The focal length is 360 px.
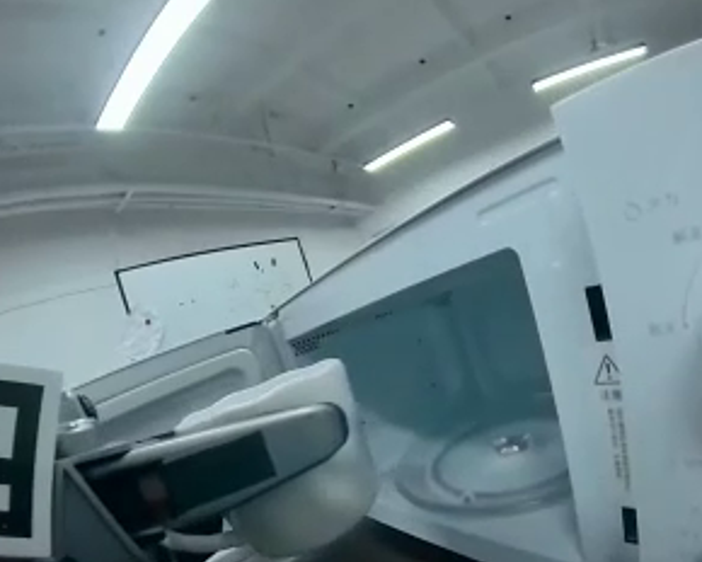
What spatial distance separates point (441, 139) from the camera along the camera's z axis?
5662 mm

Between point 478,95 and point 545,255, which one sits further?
point 478,95

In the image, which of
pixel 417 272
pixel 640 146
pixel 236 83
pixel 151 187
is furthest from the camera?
pixel 236 83

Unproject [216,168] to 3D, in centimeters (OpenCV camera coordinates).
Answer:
(-149.5, -129.0, 425.7)

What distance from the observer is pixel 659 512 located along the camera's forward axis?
7.7 cm

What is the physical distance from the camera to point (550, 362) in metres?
0.144

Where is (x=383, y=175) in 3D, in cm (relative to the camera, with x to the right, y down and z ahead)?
(51.0, -176.5, 633.2)

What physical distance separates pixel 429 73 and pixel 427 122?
1.008 metres

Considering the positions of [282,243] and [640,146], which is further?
[282,243]

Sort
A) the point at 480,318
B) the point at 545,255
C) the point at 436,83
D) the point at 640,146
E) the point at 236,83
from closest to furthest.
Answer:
the point at 640,146, the point at 545,255, the point at 480,318, the point at 236,83, the point at 436,83

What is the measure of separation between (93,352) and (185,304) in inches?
64.98

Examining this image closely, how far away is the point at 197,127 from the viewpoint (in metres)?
4.365

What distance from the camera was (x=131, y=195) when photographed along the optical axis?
3.339 meters

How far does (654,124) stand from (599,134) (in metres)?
0.016

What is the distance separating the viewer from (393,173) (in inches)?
245.59

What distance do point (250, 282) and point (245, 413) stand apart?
238.6cm

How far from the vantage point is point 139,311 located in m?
1.961

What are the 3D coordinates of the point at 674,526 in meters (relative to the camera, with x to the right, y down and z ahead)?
(0.106, 0.074, 0.072)

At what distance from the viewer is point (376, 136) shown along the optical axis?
5786 mm

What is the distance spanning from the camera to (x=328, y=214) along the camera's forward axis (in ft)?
18.810

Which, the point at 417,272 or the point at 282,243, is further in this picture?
the point at 282,243

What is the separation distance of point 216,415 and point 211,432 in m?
0.022

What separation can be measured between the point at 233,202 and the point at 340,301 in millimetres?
4420
